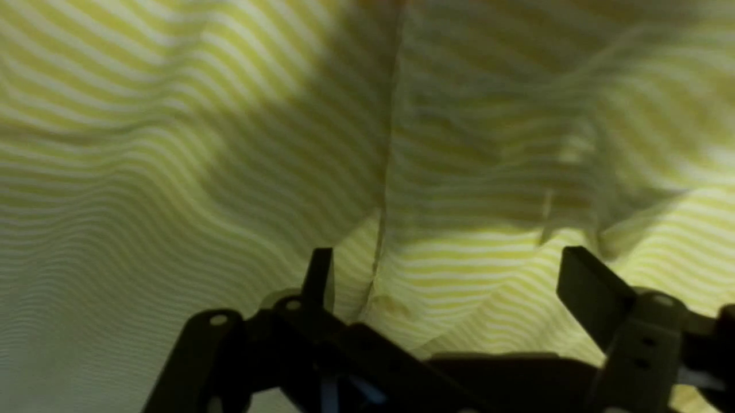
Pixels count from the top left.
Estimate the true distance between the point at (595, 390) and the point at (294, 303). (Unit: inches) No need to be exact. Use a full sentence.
The real-world distance between the point at (595, 390) and the point at (294, 303) is approximately 3 in.

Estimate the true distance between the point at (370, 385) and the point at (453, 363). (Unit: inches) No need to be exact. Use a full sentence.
The real-world distance between the point at (370, 385) and the point at (453, 363) is approximately 1 in.

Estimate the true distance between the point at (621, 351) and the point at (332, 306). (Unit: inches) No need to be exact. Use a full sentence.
The real-world distance between the point at (621, 351) and the point at (332, 306) is approximately 3 in.

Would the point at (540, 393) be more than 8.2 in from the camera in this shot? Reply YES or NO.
NO.

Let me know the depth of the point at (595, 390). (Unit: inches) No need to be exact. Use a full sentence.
The distance from the camera to the point at (595, 390) is 3 in.

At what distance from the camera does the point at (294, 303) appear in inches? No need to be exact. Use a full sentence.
The range from the camera to the point at (294, 303) is 5 in.

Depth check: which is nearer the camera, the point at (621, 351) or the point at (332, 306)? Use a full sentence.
Of the point at (621, 351) and the point at (332, 306), the one in front from the camera's view is the point at (621, 351).

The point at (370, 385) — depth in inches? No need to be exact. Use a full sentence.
In camera coordinates, the point at (370, 385) has a depth of 3 in.

